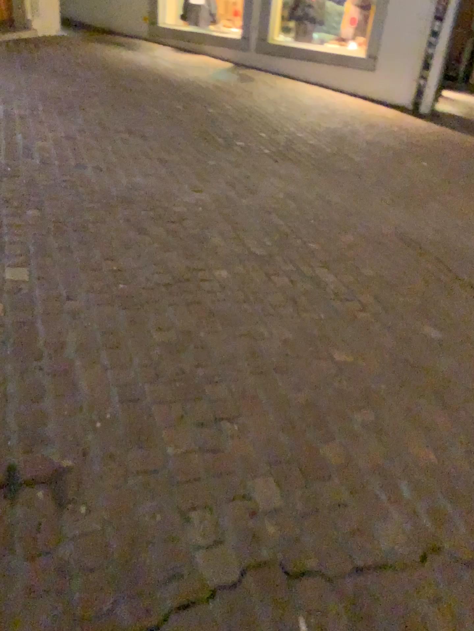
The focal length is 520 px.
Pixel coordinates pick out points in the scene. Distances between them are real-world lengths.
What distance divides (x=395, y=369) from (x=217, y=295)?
34.4 inches

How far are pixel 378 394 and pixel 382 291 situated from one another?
936mm

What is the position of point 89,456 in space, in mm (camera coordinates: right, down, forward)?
(-436, 438, 1536)

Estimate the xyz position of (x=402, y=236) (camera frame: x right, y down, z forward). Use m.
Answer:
(1.18, -0.51, 3.68)

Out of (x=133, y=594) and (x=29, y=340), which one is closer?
(x=133, y=594)

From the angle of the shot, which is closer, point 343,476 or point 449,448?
point 343,476

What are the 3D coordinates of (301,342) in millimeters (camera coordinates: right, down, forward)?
(287, 150, 2283)

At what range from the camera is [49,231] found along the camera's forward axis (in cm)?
265

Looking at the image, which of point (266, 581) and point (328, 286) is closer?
point (266, 581)

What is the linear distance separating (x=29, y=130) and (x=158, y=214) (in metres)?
1.57

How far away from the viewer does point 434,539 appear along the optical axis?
5.10 ft

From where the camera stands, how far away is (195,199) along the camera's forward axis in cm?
343

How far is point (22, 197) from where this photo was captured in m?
2.93

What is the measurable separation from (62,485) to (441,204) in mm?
4134

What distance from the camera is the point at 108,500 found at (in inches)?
56.1

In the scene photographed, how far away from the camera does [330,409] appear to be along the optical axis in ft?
6.42

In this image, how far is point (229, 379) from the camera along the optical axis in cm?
198

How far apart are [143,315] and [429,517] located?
131cm

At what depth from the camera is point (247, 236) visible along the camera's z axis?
311 cm

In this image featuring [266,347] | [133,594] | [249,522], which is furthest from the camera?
[266,347]

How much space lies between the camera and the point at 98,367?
1871 millimetres

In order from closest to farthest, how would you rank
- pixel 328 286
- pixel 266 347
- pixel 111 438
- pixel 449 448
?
pixel 111 438 → pixel 449 448 → pixel 266 347 → pixel 328 286

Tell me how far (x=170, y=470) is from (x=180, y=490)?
0.25 feet
